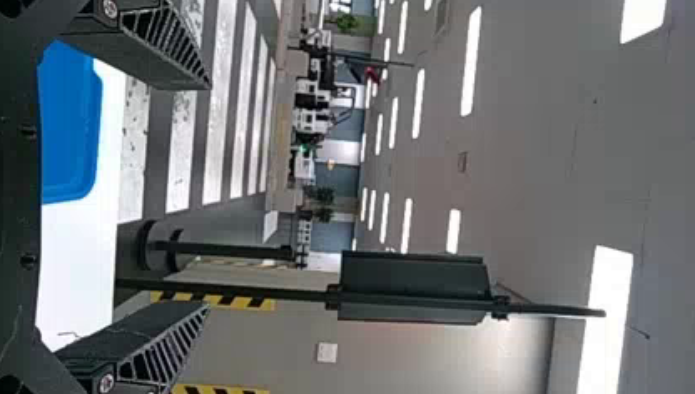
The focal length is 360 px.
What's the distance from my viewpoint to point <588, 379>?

226.8 cm

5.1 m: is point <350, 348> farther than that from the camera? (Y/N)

N

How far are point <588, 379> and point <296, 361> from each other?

184.7 cm

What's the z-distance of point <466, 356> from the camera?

242.2 cm

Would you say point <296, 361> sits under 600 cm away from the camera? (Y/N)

Y

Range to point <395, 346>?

240.5 cm

